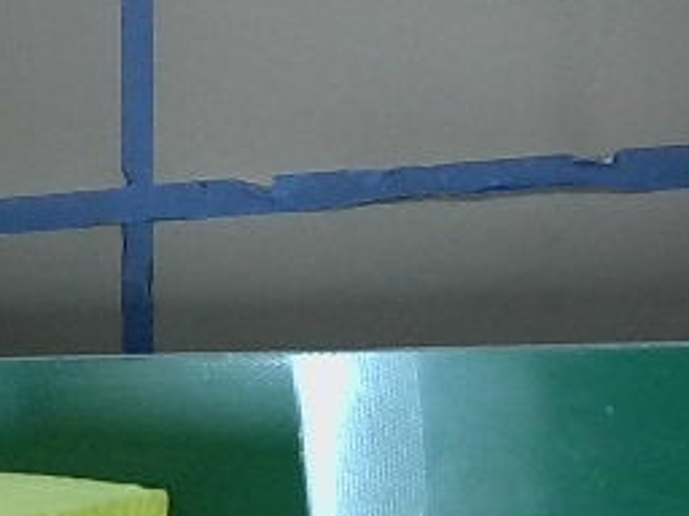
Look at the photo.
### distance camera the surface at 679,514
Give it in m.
It's roughly 0.205 m from the lens.

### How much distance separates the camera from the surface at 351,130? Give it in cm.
About 31.2 cm from the camera.

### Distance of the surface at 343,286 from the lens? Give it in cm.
It's 31.1 cm away.

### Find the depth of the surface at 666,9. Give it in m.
0.278 m, roughly.

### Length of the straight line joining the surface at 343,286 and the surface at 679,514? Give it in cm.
I get 12.6 cm.

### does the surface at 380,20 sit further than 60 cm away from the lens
no

